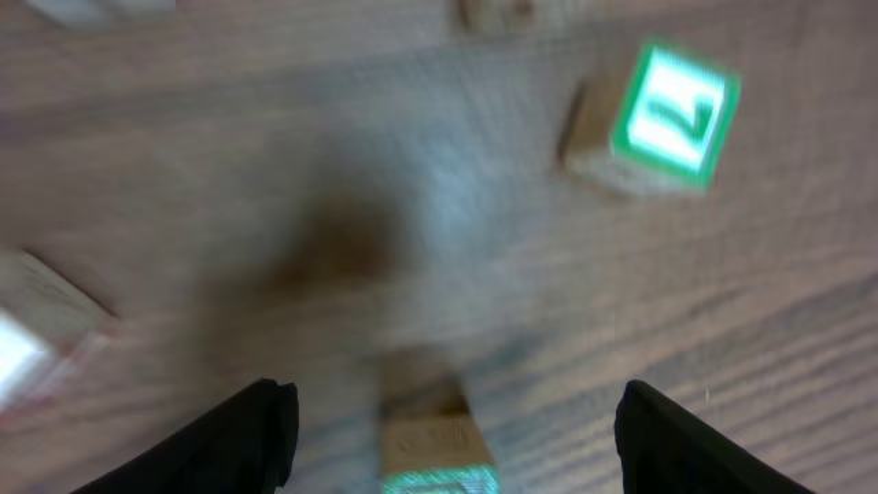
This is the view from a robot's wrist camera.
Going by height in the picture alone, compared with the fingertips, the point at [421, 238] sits higher.
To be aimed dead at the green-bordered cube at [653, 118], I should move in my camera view up.
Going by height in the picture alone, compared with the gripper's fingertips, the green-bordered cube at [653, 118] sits higher.
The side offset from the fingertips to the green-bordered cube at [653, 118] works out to 5.5 centimeters right.
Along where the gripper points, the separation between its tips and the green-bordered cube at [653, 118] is 4.6 centimeters.
